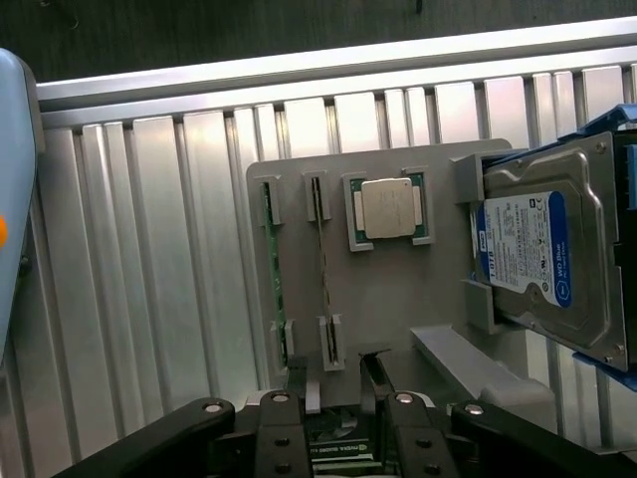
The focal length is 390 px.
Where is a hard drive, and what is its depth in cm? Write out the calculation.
Location: (547, 239)
Edge pixels: (554, 146), (554, 339)
Apparent span = 339 - 146 = 193 px
Real span ≈ 10.1 cm
Depth = focal length · real span / apparent span = 390 · 10.1 / 193 = 20.4 cm
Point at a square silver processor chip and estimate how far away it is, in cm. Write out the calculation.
Location: (388, 198)
Edge pixels: (386, 179), (391, 237)
Apparent span = √((391 - 386)² + (237 - 179)²) = 58 px
Real span ≈ 4.3 cm
Depth = focal length · real span / apparent span = 390 · 4.3 / 58 = 28.9 cm
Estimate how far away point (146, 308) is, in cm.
31.2
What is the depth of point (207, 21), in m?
1.127
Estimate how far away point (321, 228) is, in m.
0.303
